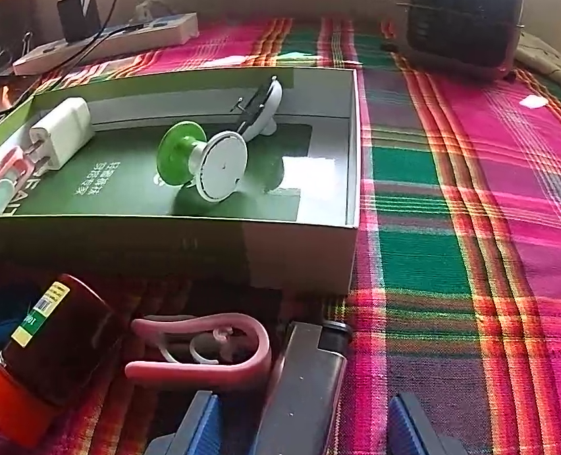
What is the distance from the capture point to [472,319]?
0.141 metres

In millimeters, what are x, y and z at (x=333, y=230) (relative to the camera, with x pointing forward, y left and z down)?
(131, -17, 1)

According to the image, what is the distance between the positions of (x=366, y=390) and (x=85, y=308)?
97 millimetres

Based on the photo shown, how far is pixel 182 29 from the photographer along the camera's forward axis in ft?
1.418

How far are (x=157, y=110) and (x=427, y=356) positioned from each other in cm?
22.9

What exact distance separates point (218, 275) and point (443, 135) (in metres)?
0.180

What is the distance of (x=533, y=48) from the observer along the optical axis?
0.416 m

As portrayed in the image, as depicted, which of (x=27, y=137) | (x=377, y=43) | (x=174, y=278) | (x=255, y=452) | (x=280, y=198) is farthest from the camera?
(x=377, y=43)

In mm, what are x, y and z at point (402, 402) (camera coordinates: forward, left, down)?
(102, -34, 48)

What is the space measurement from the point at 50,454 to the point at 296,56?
36.0cm

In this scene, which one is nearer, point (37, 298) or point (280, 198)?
point (37, 298)

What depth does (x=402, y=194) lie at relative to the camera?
201mm

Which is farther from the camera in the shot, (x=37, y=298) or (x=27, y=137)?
(x=27, y=137)

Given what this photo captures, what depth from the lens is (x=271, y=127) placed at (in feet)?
0.785

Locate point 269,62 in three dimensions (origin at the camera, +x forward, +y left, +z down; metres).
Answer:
(0.352, 0.011, -0.153)

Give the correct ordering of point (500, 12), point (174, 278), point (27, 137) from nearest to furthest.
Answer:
1. point (174, 278)
2. point (27, 137)
3. point (500, 12)

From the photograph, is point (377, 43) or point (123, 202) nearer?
point (123, 202)

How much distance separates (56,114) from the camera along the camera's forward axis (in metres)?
0.226

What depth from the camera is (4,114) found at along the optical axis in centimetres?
32.2

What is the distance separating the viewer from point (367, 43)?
0.417 metres

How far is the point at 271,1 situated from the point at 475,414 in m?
0.576

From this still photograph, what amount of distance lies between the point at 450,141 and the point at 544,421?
0.183 metres

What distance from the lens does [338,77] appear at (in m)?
0.238
